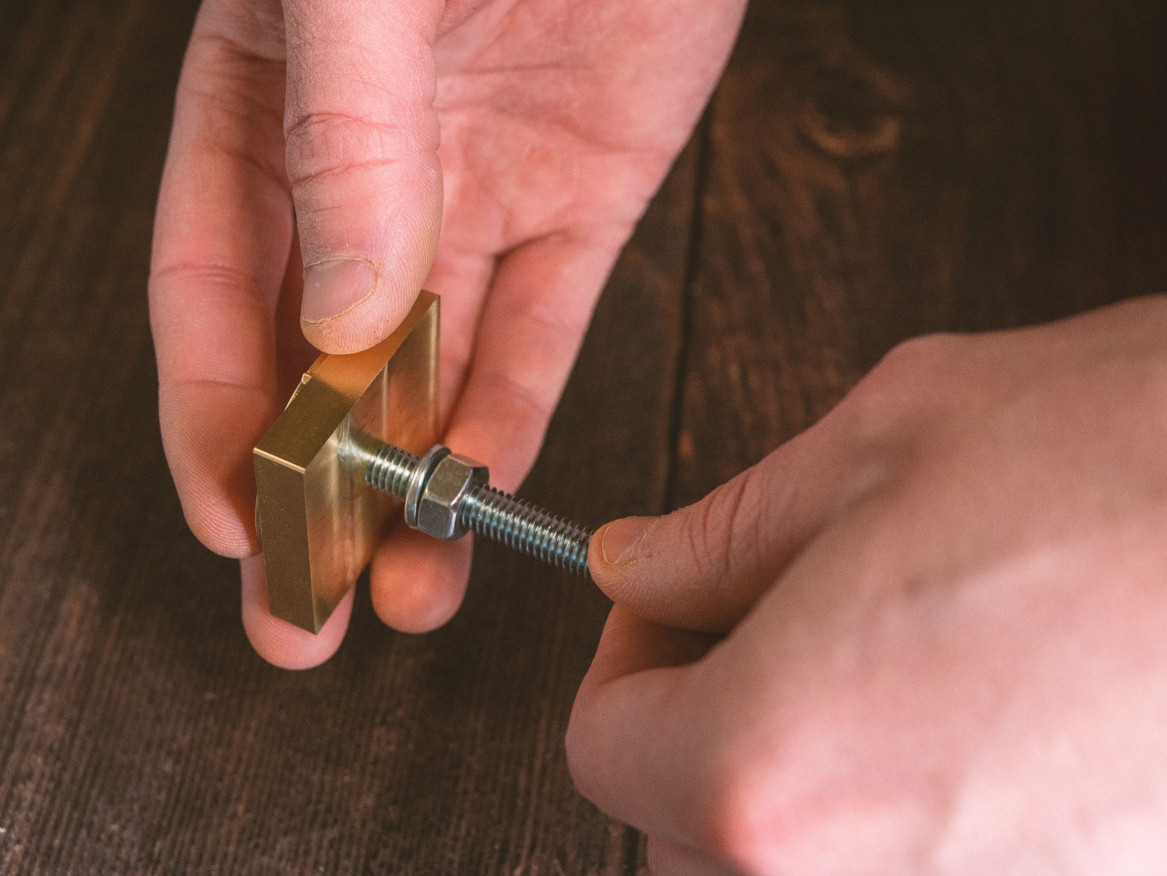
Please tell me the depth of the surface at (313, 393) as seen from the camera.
23.8 cm
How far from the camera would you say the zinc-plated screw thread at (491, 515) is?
25.2 cm
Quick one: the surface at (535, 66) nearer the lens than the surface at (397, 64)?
No
